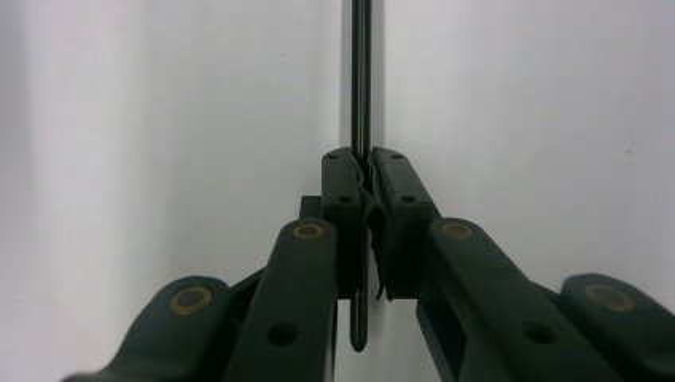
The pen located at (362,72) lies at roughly 11.2cm from the camera.
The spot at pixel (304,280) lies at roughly 6.2cm from the camera.
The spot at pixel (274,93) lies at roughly 11.7cm from the camera.
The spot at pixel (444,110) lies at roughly 11.5cm from the camera.
